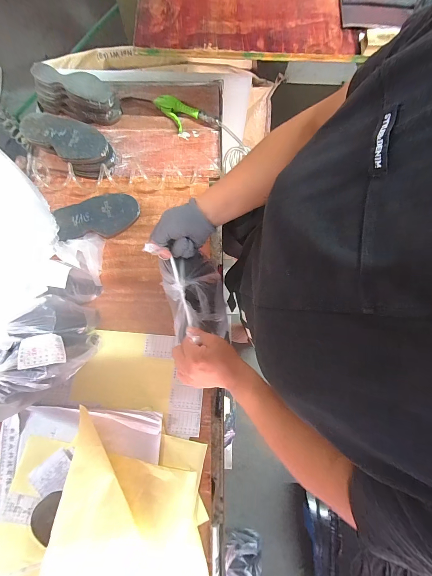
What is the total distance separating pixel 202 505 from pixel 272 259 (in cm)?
53.3

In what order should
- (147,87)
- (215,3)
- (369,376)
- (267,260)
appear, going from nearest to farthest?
1. (369,376)
2. (267,260)
3. (215,3)
4. (147,87)

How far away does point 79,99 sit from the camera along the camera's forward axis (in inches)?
24.84

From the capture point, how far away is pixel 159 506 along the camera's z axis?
0.496 metres

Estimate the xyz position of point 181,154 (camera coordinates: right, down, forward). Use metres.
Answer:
(-0.091, -0.351, 0.694)

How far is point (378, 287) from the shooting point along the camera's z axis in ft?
0.545

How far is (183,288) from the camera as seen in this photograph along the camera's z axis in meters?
0.427

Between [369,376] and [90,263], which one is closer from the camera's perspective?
[369,376]

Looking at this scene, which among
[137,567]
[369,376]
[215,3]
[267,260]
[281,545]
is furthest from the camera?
[281,545]

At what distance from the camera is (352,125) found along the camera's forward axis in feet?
0.642

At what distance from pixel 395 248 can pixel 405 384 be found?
0.265ft

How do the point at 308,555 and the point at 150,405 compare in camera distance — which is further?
the point at 308,555

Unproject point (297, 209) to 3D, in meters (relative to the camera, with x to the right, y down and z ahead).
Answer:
(0.067, -0.064, 0.216)

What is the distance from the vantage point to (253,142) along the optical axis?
48.27 inches

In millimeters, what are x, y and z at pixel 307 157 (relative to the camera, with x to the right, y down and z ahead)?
(79, -114, 230)

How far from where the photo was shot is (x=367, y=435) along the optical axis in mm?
173

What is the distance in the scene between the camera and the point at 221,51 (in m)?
0.494

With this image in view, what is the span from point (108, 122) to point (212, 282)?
57.7 centimetres

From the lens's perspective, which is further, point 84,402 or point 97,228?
point 97,228

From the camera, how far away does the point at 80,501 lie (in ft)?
1.422

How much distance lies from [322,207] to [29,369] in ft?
1.532

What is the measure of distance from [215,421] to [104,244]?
47.1 cm

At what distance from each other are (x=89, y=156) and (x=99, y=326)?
392 mm
